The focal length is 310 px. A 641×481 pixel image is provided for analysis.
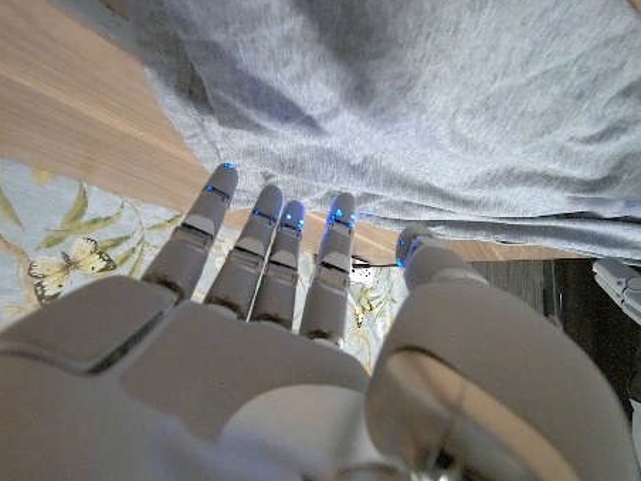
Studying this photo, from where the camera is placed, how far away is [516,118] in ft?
0.608

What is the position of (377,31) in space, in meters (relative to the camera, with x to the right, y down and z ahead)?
(0.024, -0.084, 0.141)

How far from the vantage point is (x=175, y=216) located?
44.7 centimetres

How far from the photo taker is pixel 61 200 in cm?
33.8

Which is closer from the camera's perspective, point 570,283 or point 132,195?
point 132,195

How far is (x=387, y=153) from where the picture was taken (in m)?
0.211

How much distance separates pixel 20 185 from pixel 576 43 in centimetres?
45.7

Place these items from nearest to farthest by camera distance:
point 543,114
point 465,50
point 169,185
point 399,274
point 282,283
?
point 282,283 < point 465,50 < point 543,114 < point 169,185 < point 399,274

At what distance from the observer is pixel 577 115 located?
0.186 metres

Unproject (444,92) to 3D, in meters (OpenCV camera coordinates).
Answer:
(0.063, -0.070, 0.170)

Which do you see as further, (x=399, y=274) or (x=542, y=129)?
(x=399, y=274)

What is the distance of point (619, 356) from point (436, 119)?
1726 mm

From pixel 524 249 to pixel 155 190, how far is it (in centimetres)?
56.4

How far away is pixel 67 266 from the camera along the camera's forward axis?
1.104ft

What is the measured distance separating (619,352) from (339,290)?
178.7cm

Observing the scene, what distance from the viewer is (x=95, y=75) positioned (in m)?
0.184

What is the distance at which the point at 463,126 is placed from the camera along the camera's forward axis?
0.190 meters

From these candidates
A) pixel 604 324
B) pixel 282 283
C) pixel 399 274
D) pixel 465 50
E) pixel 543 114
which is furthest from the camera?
pixel 604 324

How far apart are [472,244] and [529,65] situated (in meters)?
0.417

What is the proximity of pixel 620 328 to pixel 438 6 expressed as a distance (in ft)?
5.837

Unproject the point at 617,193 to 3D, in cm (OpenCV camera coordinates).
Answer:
(21.7, -3.1, 24.9)

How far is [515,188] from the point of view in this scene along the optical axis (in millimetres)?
258

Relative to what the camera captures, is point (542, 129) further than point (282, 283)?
Yes
